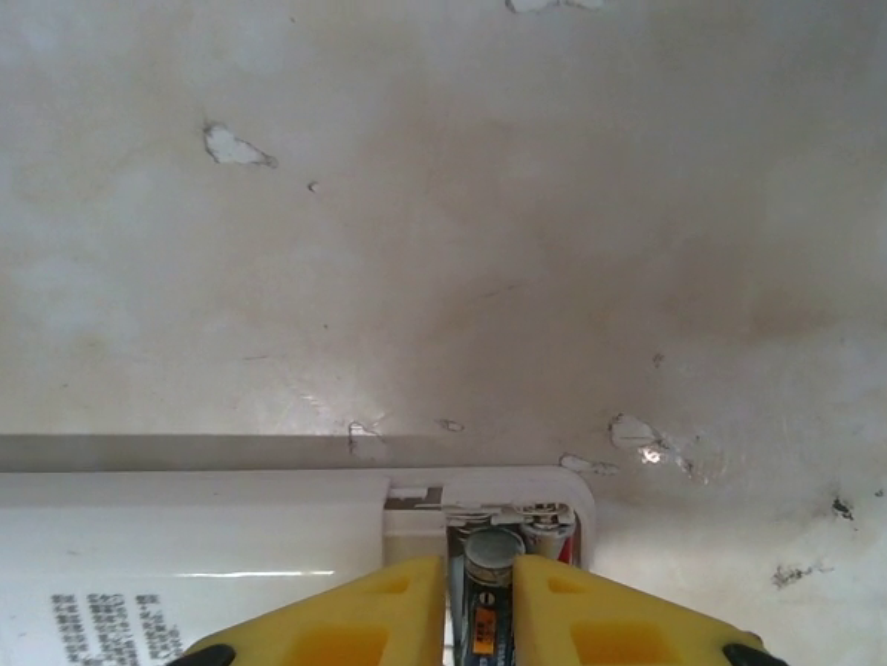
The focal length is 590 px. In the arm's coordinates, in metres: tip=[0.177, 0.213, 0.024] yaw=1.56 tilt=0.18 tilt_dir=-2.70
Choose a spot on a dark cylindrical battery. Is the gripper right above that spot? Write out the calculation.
Dark cylindrical battery: at (486, 634)
Spot straight below the gripper: (480, 580)
Gap right in the image ≈ 0.001 m
Gap up in the image ≈ -0.010 m
Image right, in the arm's axes = (cos(yaw), sin(yaw)) = (cos(1.56), sin(1.56)) = (0.011, 1.000)
Image up, in the arm's axes = (-sin(yaw), cos(yaw)) = (-1.000, 0.011)
Move = gap right * image right + gap up * image up = 0.001 * (0.011, 1.000) + (-0.010) * (-1.000, 0.011) = (0.010, 0.001) m
New position = tip + move = (0.177, 0.213) + (0.010, 0.001) = (0.187, 0.214) m
Length of the move = sqrt(0.010^2 + 0.001^2) = 0.010 m
Lined up (within 0.02 m)? 0.010 < 0.02, so yes
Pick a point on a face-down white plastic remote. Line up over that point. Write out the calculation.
Face-down white plastic remote: at (192, 550)
Spot straight below the gripper: (480, 580)
Gap right in the image ≈ -0.048 m
Gap up in the image ≈ 0.003 m
Image right, in the arm's axes = (cos(yaw), sin(yaw)) = (cos(1.56), sin(1.56)) = (0.011, 1.000)
Image up, in the arm's axes = (-sin(yaw), cos(yaw)) = (-1.000, 0.011)
Move = gap right * image right + gap up * image up = -0.048 * (0.011, 1.000) + 0.003 * (-1.000, 0.011) = (-0.004, -0.048) m
New position = tip + move = (0.177, 0.213) + (-0.004, -0.048) = (0.173, 0.165) m
Length of the move = sqrt((-0.004)^2 + (-0.048)^2) = 0.048 m
Lined up before the move (within 0.02 m)? 0.048 >= 0.02, so no
